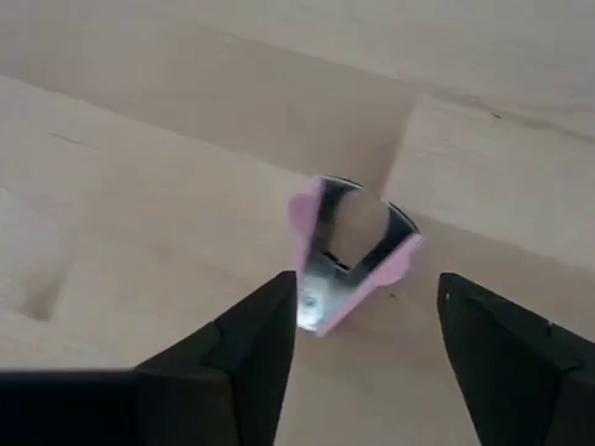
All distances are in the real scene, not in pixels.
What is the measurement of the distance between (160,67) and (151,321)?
10.8 cm

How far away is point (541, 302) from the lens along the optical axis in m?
0.139

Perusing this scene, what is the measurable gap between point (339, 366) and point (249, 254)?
5.6cm

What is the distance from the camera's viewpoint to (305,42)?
16.5 cm

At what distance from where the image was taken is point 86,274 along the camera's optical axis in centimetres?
18.0

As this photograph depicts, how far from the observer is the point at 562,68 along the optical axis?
143 millimetres

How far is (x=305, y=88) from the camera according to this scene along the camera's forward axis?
164 mm

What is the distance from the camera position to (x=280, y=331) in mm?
84

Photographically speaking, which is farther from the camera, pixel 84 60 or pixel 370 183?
pixel 84 60

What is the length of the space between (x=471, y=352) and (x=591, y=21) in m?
0.141

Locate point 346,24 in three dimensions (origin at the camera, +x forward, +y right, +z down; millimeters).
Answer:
(162, 20, -81)

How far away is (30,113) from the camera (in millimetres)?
191

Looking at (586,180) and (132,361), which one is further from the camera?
(132,361)

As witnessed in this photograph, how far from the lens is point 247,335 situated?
0.229ft

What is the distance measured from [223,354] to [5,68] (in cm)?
20.1

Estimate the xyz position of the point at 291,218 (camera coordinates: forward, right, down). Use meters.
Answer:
(0.154, -0.002, -0.002)
